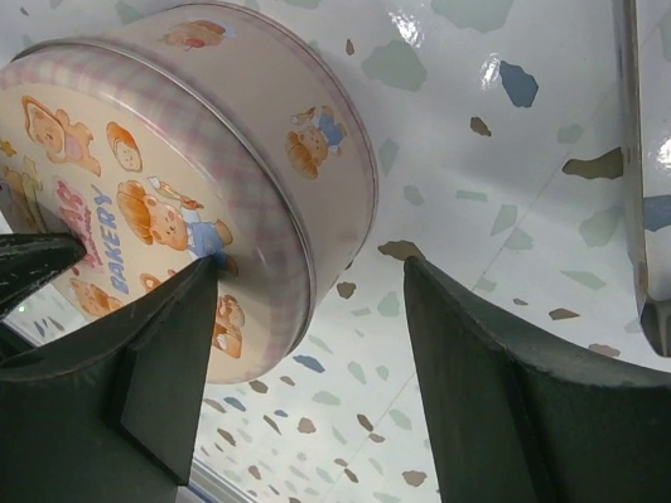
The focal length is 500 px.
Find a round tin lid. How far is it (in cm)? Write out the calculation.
Position in the image: (97, 149)
Edges: (11, 63), (278, 359)
Size in the image = √((278 − 11)² + (359 − 63)²) = 399 px
Physical size ≈ 12.1 cm
Distance = focal length × physical size ÷ size in the image = 500 × 12.1 ÷ 399 = 15.2 cm
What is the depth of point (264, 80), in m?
0.150
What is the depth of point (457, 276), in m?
0.195
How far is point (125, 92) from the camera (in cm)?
12.9
